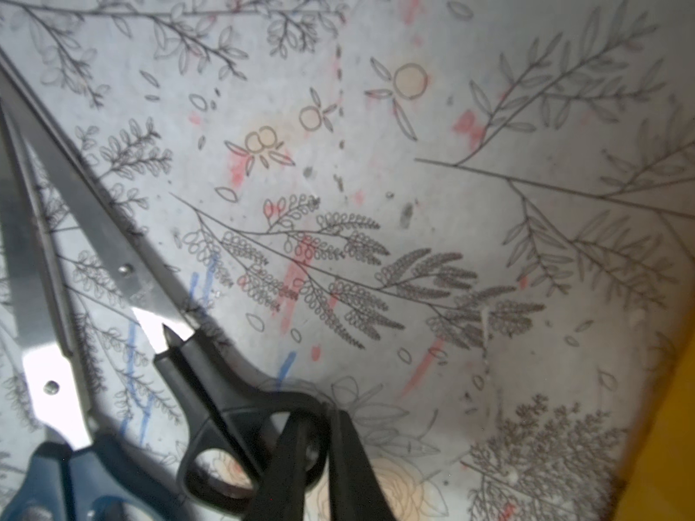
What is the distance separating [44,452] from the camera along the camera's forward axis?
8.3cm

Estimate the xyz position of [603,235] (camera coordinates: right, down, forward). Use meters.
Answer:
(0.071, -0.007, 0.090)

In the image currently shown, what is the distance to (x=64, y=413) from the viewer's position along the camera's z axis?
83 millimetres

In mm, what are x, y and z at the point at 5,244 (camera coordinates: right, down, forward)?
(-98, -4, 74)

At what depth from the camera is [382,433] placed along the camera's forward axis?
0.098m

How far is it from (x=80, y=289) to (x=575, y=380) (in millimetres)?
156

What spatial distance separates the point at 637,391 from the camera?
10.1cm

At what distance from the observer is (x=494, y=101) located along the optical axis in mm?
81

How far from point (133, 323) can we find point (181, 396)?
0.026 m

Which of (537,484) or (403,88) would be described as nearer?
(403,88)

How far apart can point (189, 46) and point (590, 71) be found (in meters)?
0.104

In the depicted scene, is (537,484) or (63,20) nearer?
(63,20)

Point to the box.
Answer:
(693, 405)

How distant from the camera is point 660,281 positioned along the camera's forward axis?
94 millimetres

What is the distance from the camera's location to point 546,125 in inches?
3.28

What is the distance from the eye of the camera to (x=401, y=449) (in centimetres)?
10.0

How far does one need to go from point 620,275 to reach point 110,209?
5.86 inches
